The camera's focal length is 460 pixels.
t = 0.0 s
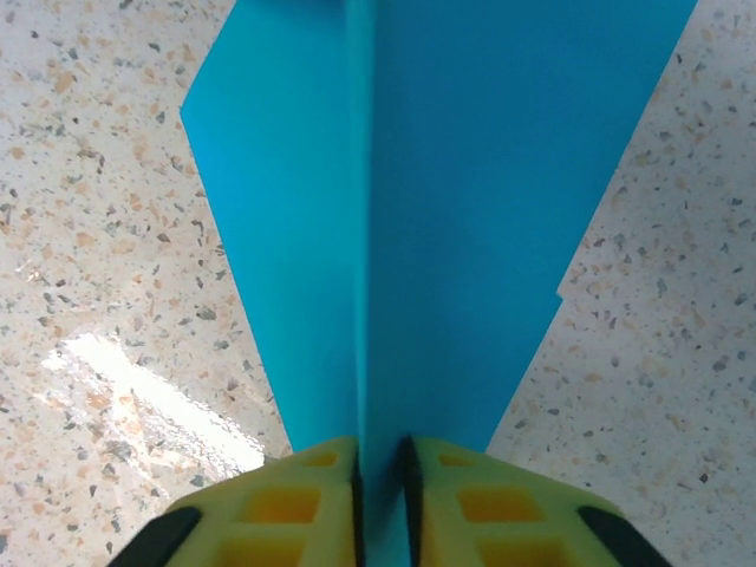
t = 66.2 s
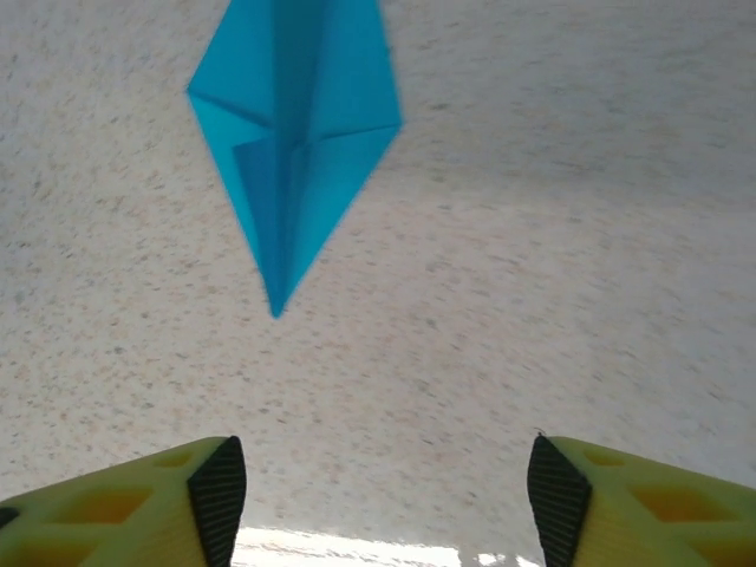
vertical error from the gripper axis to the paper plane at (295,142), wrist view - Up by 29 mm.
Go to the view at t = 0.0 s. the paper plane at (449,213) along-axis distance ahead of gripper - 38 mm.
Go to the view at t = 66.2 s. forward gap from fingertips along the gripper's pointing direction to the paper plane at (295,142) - 211 mm.
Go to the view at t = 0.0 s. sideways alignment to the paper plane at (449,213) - Right by 15 mm.
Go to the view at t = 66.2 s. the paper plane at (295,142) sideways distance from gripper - Left by 51 mm.
